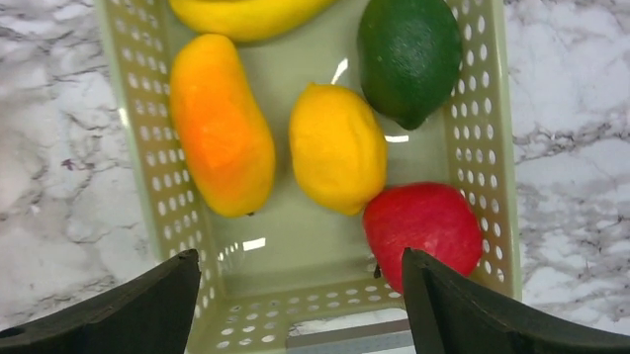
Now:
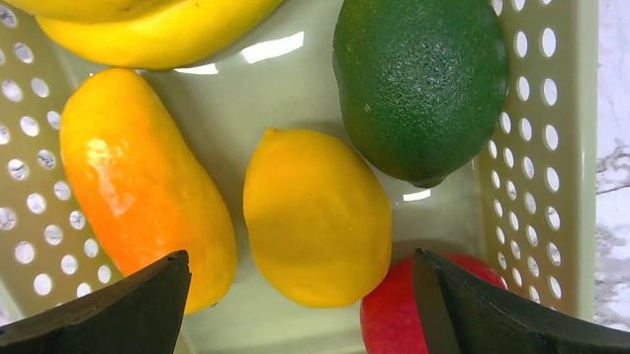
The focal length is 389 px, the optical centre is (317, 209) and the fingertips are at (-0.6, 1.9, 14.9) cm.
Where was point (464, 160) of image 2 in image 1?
[435, 106]
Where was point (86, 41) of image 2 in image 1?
[202, 13]
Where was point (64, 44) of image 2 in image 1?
[185, 15]
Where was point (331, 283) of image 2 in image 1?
[348, 179]
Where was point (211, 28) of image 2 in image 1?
[284, 13]
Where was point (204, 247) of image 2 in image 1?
[258, 156]
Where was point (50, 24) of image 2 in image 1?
out of view
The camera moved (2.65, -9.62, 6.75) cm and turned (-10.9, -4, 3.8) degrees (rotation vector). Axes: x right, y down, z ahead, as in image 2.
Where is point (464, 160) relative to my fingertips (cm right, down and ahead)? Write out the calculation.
Same point in image 1: (435, 106)
Lens distortion: small
Corrected for the turn = (435, 106) rotated by (10.9, 4, -3.8) degrees = (465, 8)
Shift in y = 8 - 160 = -152 px
Pixels from centre = 8 - 209 = -201 px
Depth = (focal length * move down - pixels from centre * move ahead) / shift = (389 * (-9.62) - (-201) * 6.75) / (-152) = (-3742.18 - (-1356.75)) / (-152) = -2385.43 / (-152) = 15.7 cm
Right of the camera = (x - centre x) * depth / focal length = (464 - 317) * 15.7 / 389 = 5.9 cm
Down from the camera = (y - centre y) * depth / focal length = (160 - 209) * 15.7 / 389 = -2.0 cm
Offset = (right, down, depth) - fingertips = (5.9, -2.0, 15.7) - (-0.6, 1.9, 14.9) = (6.5, -3.9, 0.8) cm
Between the fingers? no
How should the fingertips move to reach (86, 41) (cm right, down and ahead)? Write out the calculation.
Same point in image 1: (202, 13)
Lens distortion: small
Corrected for the turn = (202, 13) rotated by (10.9, 4, -3.8) degrees = (202, -77)
Shift in y = -77 - 41 = -118 px
Pixels from centre = -77 - 209 = -286 px
Depth = (focal length * move down - pixels from centre * move ahead) / shift = (389 * (-9.62) - (-286) * 6.75) / (-118) = (-3742.18 - (-1930.5)) / (-118) = -1811.68 / (-118) = 15.4 cm
Right of the camera = (x - centre x) * depth / focal length = (86 - 317) * 15.4 / 389 = -9.1 cm
Down from the camera = (y - centre y) * depth / focal length = (41 - 209) * 15.4 / 389 = -6.7 cm
Offset = (right, down, depth) - fingertips = (-9.1, -6.7, 15.4) - (-0.6, 1.9, 14.9) = (-8.5, -8.6, 0.5) cm
Between the fingers? no
